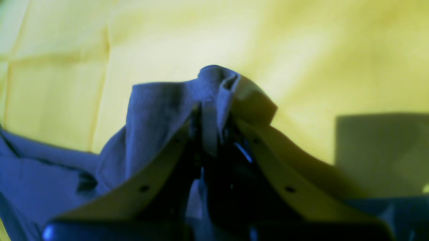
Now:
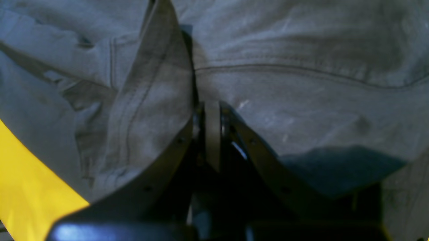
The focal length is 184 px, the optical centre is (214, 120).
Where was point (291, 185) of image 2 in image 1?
on the gripper
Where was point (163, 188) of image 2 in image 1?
on the gripper
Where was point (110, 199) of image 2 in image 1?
on the gripper
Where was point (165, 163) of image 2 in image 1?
on the gripper
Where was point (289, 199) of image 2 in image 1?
on the gripper
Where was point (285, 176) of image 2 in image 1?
on the gripper
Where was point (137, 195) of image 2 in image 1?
on the gripper
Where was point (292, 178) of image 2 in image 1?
on the gripper
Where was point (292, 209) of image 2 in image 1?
on the gripper
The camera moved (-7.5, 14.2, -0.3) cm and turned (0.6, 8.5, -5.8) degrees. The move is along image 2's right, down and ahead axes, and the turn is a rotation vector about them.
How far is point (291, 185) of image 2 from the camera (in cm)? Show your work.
Match in image 1: it moves with the camera, so can't triangulate
Estimated depth ≈ 5.9 cm
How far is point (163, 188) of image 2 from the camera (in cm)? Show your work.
Match in image 1: it moves with the camera, so can't triangulate
Estimated depth ≈ 5.8 cm
